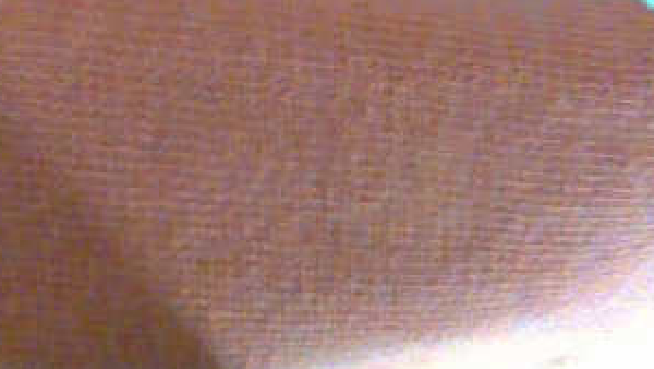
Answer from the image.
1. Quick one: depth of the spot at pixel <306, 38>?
5.3 cm.
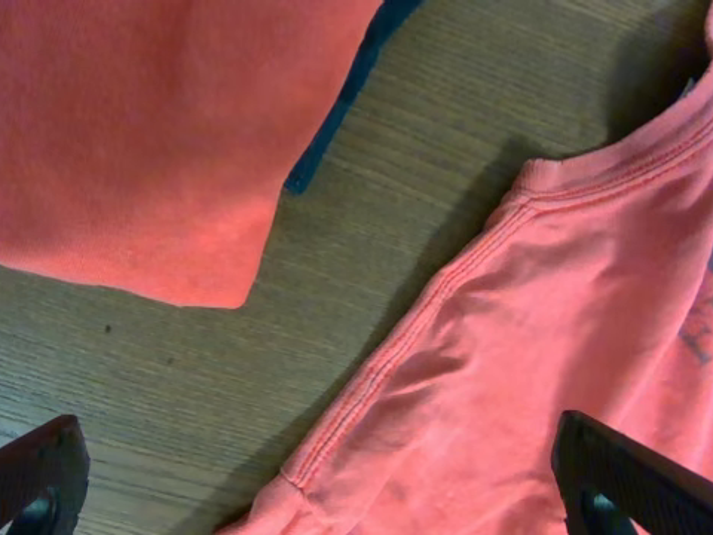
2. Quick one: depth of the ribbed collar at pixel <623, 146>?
22.5 cm.
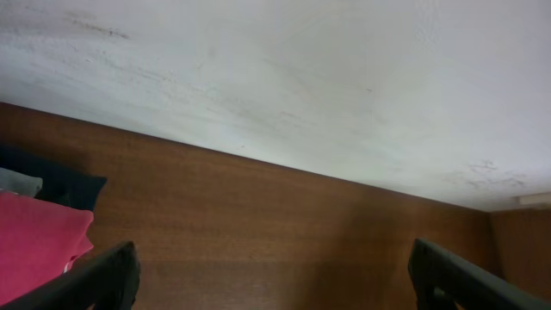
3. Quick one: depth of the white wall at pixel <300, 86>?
24.9 cm.
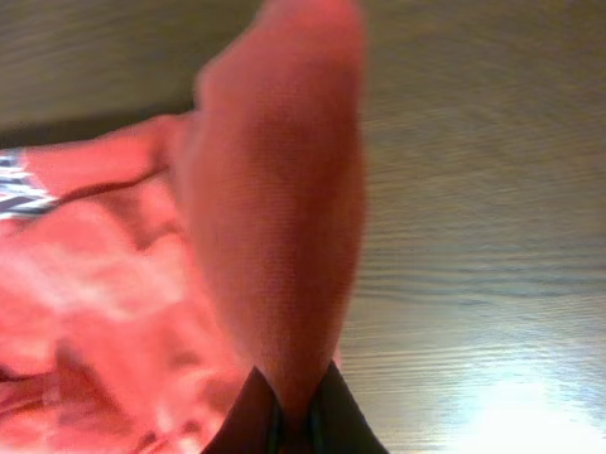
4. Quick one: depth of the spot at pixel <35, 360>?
25.6 cm.
